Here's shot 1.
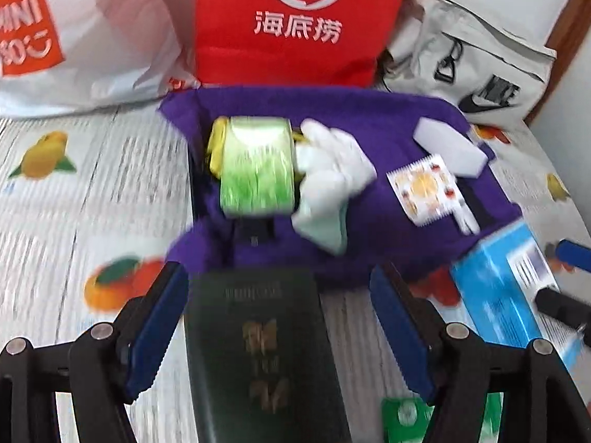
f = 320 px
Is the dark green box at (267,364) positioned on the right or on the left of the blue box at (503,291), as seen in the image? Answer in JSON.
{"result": "left"}
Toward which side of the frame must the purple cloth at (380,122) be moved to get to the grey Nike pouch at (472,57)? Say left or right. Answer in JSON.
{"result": "right"}
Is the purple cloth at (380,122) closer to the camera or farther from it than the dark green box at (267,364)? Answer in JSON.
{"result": "farther"}
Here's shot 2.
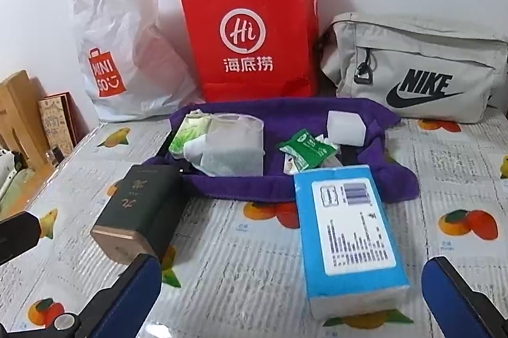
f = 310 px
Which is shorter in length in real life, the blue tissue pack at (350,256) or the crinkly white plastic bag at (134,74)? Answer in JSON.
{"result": "blue tissue pack"}
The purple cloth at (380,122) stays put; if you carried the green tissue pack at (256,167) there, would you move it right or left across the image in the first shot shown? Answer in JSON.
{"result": "right"}
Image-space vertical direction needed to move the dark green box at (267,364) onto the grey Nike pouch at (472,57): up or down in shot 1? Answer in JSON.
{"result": "up"}
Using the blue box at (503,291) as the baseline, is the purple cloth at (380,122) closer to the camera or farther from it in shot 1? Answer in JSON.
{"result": "farther"}
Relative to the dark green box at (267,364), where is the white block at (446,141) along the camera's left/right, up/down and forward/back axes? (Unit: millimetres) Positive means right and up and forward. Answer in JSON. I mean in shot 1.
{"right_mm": 195, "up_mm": 141, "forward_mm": 178}
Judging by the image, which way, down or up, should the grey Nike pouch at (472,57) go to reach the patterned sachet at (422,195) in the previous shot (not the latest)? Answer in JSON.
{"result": "down"}
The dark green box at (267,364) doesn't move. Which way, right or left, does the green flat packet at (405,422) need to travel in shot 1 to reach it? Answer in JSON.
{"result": "left"}
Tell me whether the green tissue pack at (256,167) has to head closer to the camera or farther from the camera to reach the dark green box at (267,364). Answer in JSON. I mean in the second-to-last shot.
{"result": "closer"}
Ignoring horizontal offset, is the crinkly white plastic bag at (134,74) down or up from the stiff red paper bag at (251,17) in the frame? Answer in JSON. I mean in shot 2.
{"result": "down"}
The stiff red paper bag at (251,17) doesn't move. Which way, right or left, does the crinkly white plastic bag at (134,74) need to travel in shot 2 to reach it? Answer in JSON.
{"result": "right"}
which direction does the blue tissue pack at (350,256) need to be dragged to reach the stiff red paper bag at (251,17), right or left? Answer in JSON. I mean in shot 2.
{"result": "left"}
